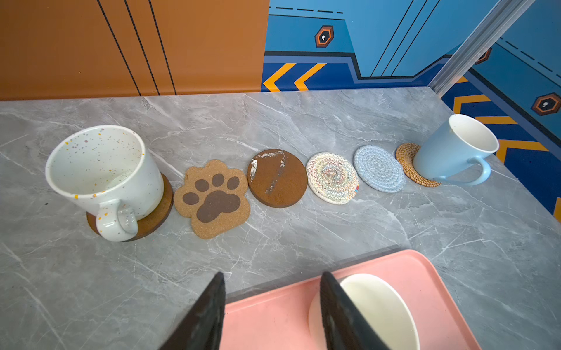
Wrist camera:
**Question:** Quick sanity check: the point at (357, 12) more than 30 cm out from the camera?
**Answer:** yes

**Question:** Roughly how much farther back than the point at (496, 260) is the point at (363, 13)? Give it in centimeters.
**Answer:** 8.0

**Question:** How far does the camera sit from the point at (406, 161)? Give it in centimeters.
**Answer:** 42.6

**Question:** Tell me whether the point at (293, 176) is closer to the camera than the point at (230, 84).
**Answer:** yes

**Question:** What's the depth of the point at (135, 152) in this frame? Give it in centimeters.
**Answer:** 26.5

